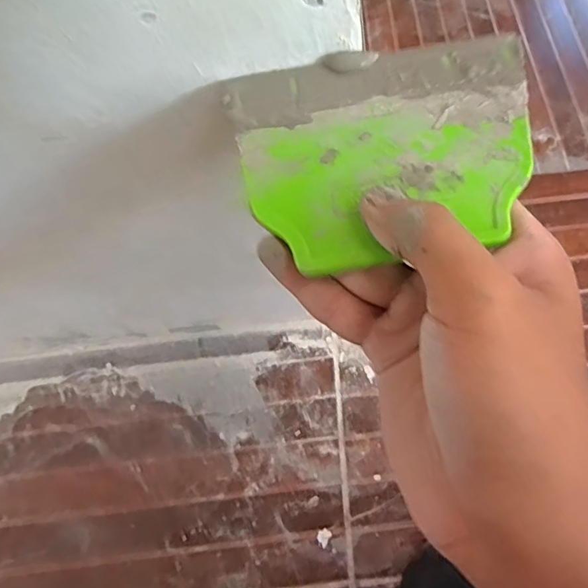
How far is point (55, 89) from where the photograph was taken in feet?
0.766

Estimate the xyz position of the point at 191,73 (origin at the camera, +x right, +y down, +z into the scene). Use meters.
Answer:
(-0.044, -0.098, 0.224)

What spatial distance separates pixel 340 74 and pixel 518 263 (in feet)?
0.384

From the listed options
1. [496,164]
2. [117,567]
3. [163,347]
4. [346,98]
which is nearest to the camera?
[496,164]

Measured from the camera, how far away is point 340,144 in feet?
0.625

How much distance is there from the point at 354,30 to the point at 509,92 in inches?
2.78

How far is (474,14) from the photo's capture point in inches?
28.38

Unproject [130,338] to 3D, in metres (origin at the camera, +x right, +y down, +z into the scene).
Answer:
(-0.168, 0.042, 0.597)

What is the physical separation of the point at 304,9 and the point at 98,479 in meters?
0.501

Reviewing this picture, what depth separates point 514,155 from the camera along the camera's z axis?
169mm

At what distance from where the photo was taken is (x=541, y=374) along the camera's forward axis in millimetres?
127

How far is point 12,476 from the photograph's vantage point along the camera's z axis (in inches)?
22.99

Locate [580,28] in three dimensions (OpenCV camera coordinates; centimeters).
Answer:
(44.0, -41.0, 68.0)

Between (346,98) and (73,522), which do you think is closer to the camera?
(346,98)

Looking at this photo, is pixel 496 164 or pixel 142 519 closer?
pixel 496 164

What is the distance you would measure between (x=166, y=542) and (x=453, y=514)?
444mm

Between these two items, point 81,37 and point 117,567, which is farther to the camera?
point 117,567

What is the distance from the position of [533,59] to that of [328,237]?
693mm

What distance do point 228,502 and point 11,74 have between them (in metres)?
0.423

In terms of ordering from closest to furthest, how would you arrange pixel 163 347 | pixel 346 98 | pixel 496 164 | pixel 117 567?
pixel 496 164 < pixel 346 98 < pixel 117 567 < pixel 163 347

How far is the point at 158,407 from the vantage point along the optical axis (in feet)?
1.889

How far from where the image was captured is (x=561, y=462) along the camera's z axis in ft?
0.411

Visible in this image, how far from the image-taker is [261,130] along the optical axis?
7.99 inches
